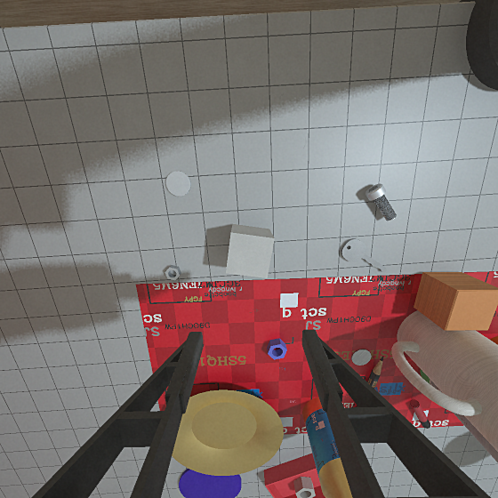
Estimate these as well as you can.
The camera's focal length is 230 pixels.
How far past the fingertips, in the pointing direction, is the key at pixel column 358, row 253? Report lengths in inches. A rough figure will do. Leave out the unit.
5
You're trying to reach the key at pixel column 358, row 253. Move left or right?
right
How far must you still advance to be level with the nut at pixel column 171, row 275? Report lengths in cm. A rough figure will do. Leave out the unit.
12
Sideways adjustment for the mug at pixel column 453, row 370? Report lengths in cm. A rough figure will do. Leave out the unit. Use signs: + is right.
17
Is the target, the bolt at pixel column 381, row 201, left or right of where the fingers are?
right
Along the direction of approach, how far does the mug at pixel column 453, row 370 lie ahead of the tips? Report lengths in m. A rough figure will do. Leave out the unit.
0.06
